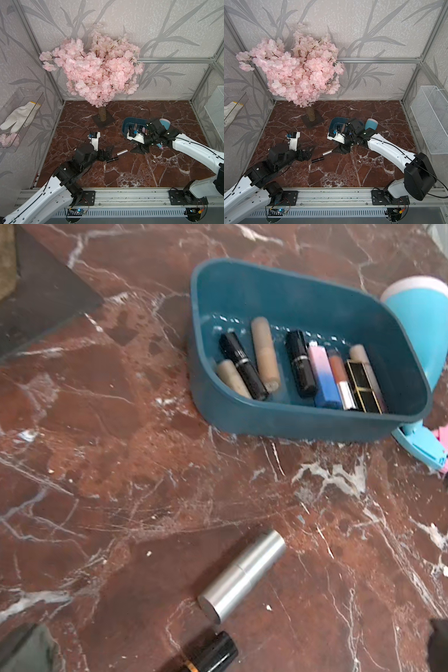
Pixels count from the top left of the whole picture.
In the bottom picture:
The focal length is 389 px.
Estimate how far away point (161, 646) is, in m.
0.257
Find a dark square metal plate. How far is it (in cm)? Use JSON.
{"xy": [44, 316], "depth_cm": 34.8}
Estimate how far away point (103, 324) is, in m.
0.373
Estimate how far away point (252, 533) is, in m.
0.320
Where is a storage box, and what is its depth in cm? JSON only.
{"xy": [284, 427], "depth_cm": 34.6}
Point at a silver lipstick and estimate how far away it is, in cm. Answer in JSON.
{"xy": [242, 575], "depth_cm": 27.8}
